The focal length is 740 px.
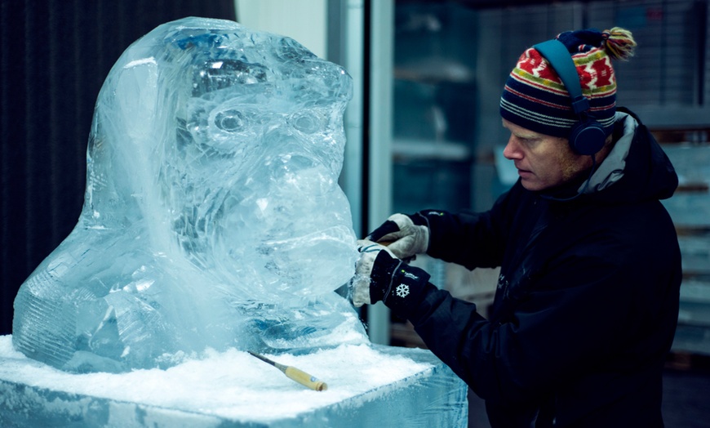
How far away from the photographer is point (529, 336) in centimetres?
139

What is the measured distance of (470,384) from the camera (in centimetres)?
147

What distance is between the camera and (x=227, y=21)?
157 cm

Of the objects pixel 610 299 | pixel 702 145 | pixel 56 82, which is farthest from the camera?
pixel 702 145

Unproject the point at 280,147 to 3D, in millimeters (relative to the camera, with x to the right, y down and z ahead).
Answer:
(-148, -132, 1472)

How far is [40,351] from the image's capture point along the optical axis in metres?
1.49

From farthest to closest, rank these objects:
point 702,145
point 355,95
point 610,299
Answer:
point 702,145
point 355,95
point 610,299

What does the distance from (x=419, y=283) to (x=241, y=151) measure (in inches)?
17.4

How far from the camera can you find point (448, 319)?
58.2 inches

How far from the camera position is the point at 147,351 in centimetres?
142

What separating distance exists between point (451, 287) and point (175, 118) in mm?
3094

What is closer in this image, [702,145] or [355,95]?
[355,95]

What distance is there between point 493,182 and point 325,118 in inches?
159

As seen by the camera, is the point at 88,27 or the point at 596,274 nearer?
the point at 596,274

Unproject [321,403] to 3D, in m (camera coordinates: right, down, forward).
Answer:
(-0.05, 0.31, 1.22)

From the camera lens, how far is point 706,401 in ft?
13.8

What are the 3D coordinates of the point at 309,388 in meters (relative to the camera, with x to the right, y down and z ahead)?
(-0.08, 0.31, 1.31)

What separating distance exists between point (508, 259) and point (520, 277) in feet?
0.64

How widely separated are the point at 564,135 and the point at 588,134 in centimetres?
7

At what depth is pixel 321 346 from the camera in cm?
161

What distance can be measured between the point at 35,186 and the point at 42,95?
275 millimetres

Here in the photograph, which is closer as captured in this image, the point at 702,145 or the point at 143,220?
the point at 143,220

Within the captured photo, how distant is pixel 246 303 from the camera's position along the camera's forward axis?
153 centimetres
